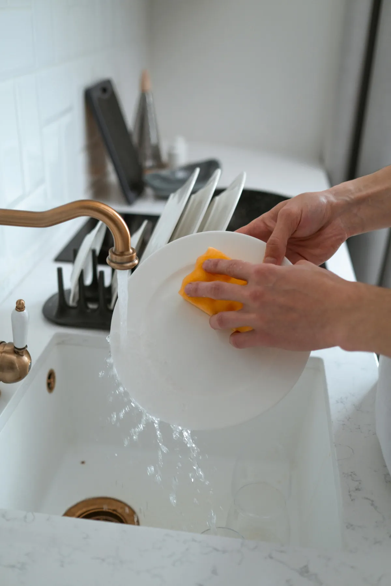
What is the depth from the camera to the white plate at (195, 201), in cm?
94.1
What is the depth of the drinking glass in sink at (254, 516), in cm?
82.5
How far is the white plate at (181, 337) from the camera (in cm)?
76.5
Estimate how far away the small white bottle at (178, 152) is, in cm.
181.5
